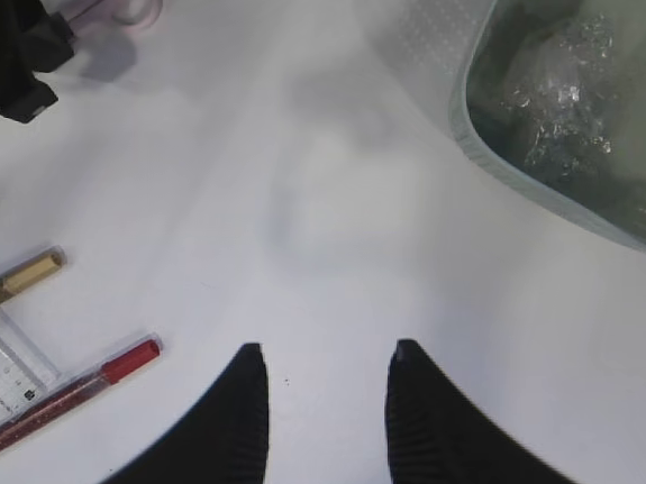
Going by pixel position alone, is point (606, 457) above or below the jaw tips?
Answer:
Below
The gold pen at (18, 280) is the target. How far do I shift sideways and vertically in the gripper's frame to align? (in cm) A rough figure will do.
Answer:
Left by 18 cm, down by 8 cm
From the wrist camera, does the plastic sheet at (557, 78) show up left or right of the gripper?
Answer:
Right
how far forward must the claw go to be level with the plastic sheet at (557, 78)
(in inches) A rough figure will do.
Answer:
8 in
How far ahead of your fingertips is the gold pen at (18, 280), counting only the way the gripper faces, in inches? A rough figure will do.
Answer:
8 in
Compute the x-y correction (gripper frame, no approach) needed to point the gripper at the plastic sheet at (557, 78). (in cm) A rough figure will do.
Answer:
Right by 13 cm, up by 3 cm
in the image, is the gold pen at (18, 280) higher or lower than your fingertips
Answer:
Higher
